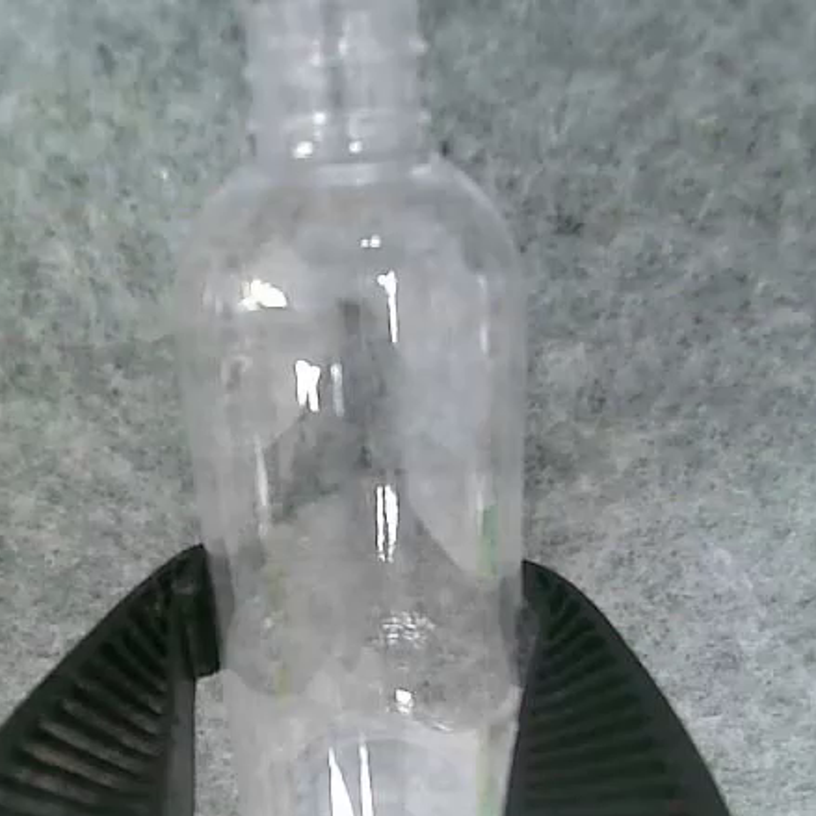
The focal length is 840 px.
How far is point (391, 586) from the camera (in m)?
0.127
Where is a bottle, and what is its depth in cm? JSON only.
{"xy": [354, 352], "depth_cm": 11.4}
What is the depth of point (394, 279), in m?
0.112
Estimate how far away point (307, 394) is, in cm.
11.6
